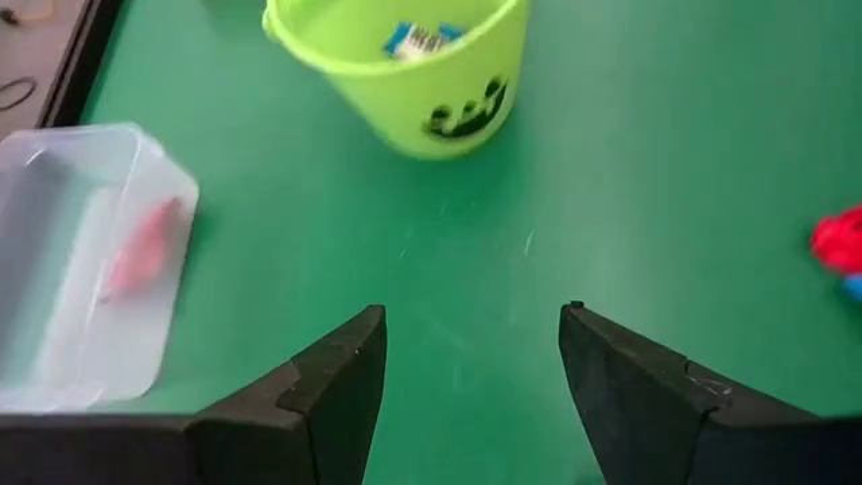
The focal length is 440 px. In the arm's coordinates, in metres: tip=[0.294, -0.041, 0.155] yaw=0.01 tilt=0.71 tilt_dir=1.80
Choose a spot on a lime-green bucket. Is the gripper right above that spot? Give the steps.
Lime-green bucket: pixel (403, 93)
Where the gripper would land: (504, 367)
Offset right in the picture ≈ -0.039 m
Offset up in the picture ≈ 0.129 m
Picture right, in the arm's axes = (cos(yaw), sin(yaw)) = (cos(0.01), sin(0.01)) = (1.000, 0.010)
Picture up, in the arm's axes = (-sin(yaw), cos(yaw)) = (-0.010, 1.000)
Move = offset right × picture right + offset up × picture up = -0.039 × (1.000, 0.010) + 0.129 × (-0.010, 1.000) = (-0.040, 0.129) m
New position = tip + move = (0.294, -0.041) + (-0.040, 0.129) = (0.254, 0.088) m
Distance to move = √((-0.040)² + 0.129²) = 0.135 m
Lined up (within 0.02 m)? 0.135 ≥ 0.02, so no
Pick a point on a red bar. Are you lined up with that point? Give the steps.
Red bar: pixel (139, 249)
Where the gripper would land: (504, 367)
Offset right in the picture ≈ -0.233 m
Offset up in the picture ≈ 0.076 m
Picture right, in the arm's axes = (cos(yaw), sin(yaw)) = (cos(0.01), sin(0.01)) = (1.000, 0.010)
Picture up, in the arm's axes = (-sin(yaw), cos(yaw)) = (-0.010, 1.000)
Move = offset right × picture right + offset up × picture up = -0.233 × (1.000, 0.010) + 0.076 × (-0.010, 1.000) = (-0.234, 0.074) m
New position = tip + move = (0.294, -0.041) + (-0.234, 0.074) = (0.060, 0.033) m
Distance to move = √((-0.234)² + 0.074²) = 0.245 m
Lined up (within 0.02 m)? 0.245 ≥ 0.02, so no
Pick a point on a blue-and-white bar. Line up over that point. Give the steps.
Blue-and-white bar: pixel (420, 38)
Where the gripper would land: (504, 367)
Offset right in the picture ≈ -0.042 m
Offset up in the picture ≈ 0.215 m
Picture right, in the arm's axes = (cos(yaw), sin(yaw)) = (cos(0.01), sin(0.01)) = (1.000, 0.010)
Picture up, in the arm's axes = (-sin(yaw), cos(yaw)) = (-0.010, 1.000)
Move = offset right × picture right + offset up × picture up = -0.042 × (1.000, 0.010) + 0.215 × (-0.010, 1.000) = (-0.044, 0.215) m
New position = tip + move = (0.294, -0.041) + (-0.044, 0.215) = (0.250, 0.174) m
Distance to move = √((-0.044)² + 0.215²) = 0.219 m
Lined up to begin with (within 0.02 m)? 0.219 ≥ 0.02, so no
